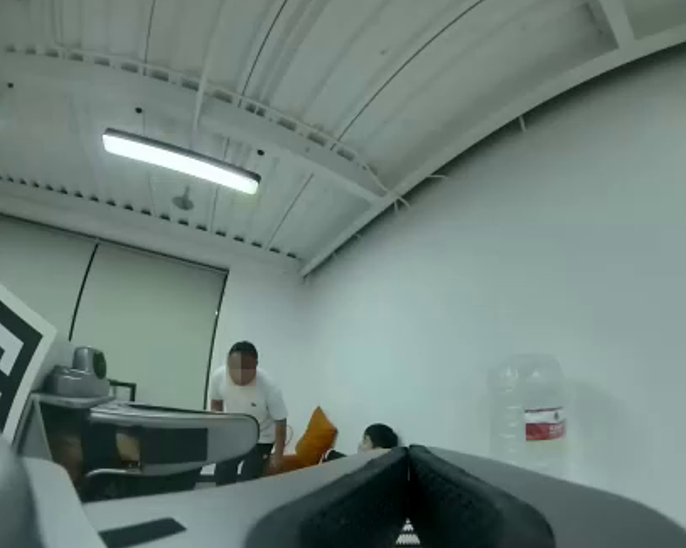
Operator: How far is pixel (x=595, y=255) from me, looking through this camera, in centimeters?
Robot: About 69.8 centimeters from the camera.
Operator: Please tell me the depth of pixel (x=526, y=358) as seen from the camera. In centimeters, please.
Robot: Pixel (x=526, y=358) sits about 63.0 centimeters away.
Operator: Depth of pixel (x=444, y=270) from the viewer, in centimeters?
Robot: Its depth is about 146.0 centimeters.
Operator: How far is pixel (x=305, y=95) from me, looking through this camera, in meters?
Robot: It's 1.556 meters away.
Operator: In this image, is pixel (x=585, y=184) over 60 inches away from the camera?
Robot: no
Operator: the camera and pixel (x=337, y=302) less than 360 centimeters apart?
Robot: yes
